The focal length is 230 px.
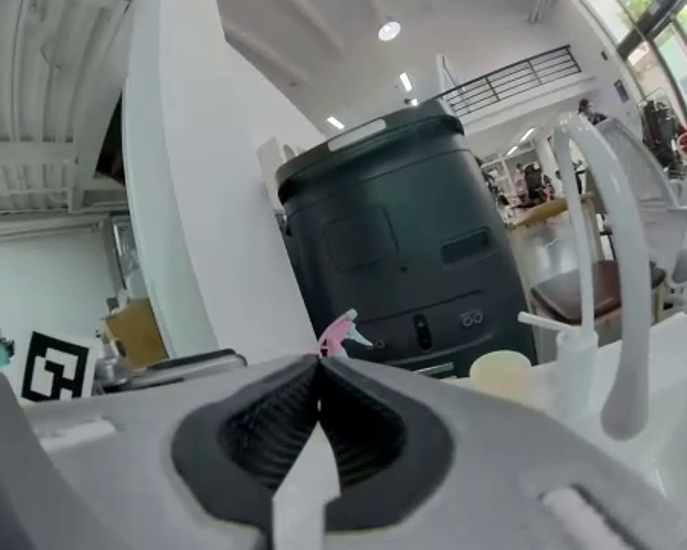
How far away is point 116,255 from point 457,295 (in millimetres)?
2243

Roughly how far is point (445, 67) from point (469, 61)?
58.6cm

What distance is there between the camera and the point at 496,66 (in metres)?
3.354

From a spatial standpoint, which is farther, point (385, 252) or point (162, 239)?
point (385, 252)

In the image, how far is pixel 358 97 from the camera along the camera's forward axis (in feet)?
15.117

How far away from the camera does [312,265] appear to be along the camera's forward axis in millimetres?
588

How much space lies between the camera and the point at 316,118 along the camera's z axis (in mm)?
4832

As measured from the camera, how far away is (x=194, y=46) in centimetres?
34.6

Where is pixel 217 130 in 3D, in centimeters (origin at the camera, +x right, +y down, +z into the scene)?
(-27.4, -31.6, 40.1)

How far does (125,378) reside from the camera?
124 millimetres

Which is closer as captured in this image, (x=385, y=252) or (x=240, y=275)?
(x=240, y=275)

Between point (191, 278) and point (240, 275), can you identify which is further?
point (240, 275)

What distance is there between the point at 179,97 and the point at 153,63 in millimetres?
130

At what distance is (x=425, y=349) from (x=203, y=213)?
557 millimetres

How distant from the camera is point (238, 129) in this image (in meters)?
0.463

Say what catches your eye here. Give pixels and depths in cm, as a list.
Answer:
- pink spray bottle (339, 332): 39.6 cm
- pale yellow cup (504, 375): 29.6 cm

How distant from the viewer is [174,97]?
0.306 metres

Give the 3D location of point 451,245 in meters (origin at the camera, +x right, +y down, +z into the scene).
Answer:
(0.241, -0.062, 0.496)
